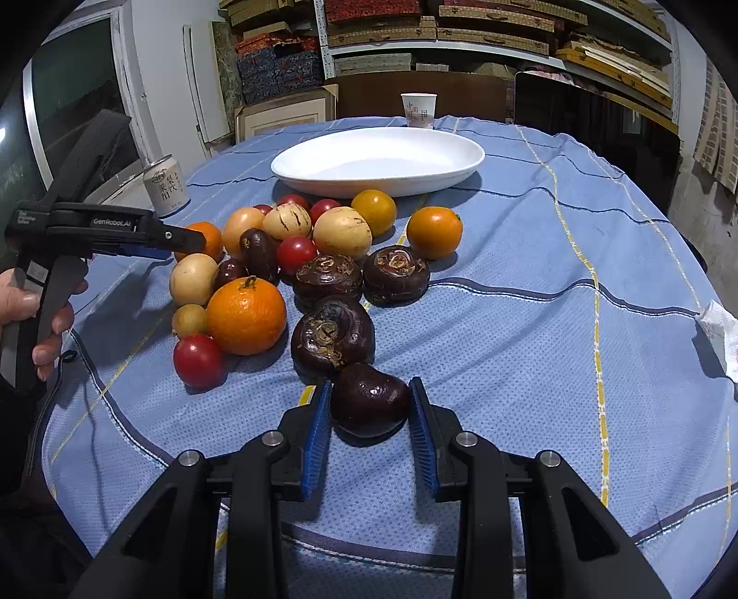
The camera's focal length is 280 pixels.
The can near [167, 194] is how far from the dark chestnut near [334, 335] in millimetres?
394 mm
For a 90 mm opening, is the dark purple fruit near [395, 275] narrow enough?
yes
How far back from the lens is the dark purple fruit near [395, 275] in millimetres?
162 mm
